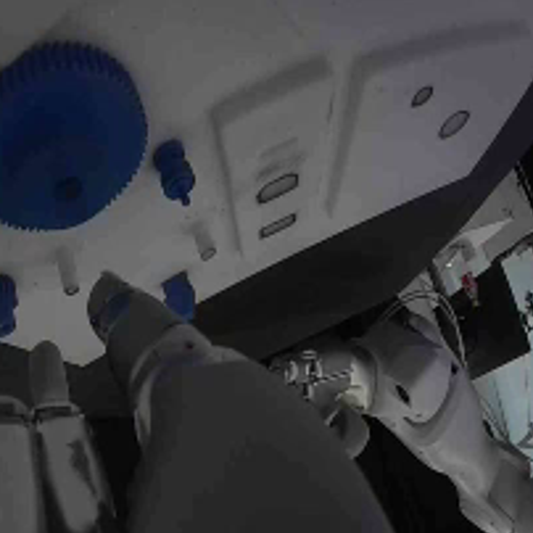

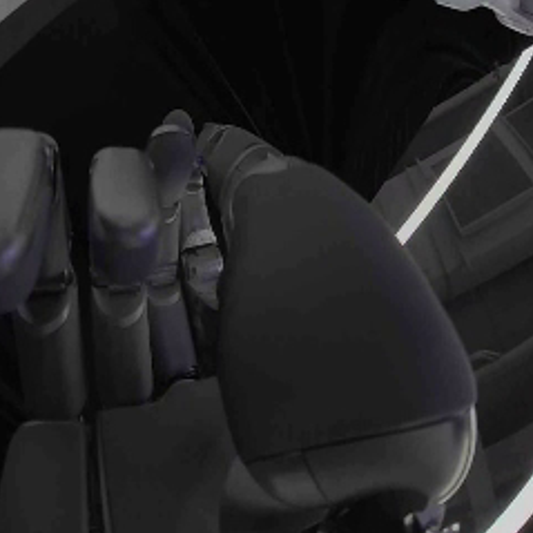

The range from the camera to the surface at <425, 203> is 1.665 m.
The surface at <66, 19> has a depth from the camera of 0.303 m.
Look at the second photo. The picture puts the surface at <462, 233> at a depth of 2.031 m.
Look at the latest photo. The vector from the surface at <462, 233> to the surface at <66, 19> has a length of 2.487 m.
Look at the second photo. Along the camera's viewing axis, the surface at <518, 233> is 1.769 m out.
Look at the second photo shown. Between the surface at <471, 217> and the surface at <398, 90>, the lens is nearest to the surface at <398, 90>.
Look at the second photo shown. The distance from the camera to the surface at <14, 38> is 0.213 m.
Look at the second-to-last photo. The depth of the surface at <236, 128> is 0.149 m.
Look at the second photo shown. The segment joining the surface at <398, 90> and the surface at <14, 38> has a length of 1.232 m.
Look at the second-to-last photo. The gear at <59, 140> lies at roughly 0.095 m from the camera.
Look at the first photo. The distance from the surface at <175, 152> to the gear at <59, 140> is 0.057 m.
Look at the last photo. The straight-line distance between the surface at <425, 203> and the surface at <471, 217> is 0.719 m.
